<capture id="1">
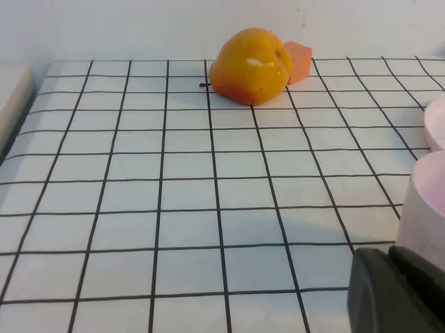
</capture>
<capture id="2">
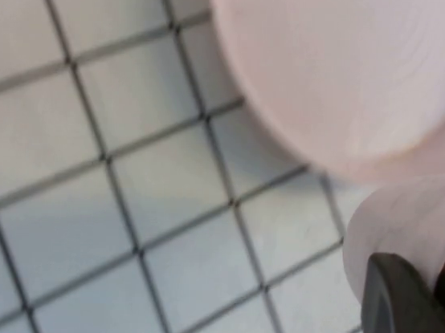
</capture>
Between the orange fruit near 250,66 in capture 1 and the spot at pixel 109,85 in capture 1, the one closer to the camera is the orange fruit near 250,66 in capture 1.
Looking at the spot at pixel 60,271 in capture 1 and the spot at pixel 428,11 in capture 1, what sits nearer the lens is the spot at pixel 60,271 in capture 1.
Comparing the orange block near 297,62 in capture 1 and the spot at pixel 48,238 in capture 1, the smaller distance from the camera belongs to the spot at pixel 48,238 in capture 1.
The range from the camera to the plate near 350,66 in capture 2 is 278 millimetres.
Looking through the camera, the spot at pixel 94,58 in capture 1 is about 563 millimetres away.
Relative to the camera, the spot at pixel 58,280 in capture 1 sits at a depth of 293 millimetres.
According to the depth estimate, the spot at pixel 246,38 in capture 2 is 256 millimetres from the camera.
